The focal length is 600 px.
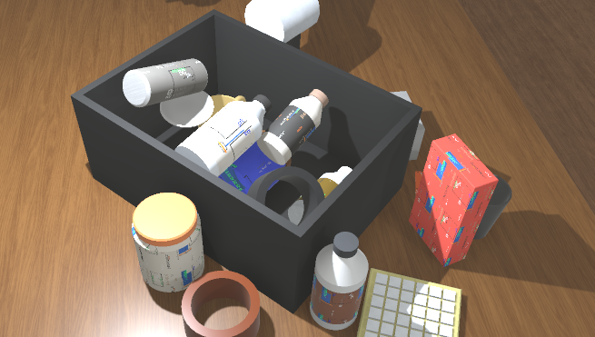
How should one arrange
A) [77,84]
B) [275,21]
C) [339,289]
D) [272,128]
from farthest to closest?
[77,84] → [275,21] → [272,128] → [339,289]

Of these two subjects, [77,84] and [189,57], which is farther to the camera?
[77,84]

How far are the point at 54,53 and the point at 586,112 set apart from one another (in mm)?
2094

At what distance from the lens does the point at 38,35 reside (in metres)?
1.23

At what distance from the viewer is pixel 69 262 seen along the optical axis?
85.6 centimetres

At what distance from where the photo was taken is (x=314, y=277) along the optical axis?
763 mm

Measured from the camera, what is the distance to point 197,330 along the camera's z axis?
0.74 metres

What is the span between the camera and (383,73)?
1.21 m

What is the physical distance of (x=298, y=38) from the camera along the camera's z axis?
1.04m

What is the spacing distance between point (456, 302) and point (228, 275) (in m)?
0.31

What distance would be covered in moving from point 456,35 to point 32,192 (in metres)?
0.91

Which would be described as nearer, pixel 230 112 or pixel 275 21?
pixel 230 112

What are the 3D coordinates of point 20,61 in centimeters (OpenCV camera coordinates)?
(-53.6, -20.7, 116.9)

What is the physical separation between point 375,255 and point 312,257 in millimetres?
159

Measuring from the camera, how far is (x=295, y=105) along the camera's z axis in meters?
0.89

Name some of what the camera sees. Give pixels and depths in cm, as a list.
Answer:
- can (164, 82): 85.8 cm
- bottle (226, 134): 81.6 cm

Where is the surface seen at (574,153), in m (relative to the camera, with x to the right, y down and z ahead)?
(1.052, -0.059, 2.292)

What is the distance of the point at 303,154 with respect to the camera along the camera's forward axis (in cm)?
102.9
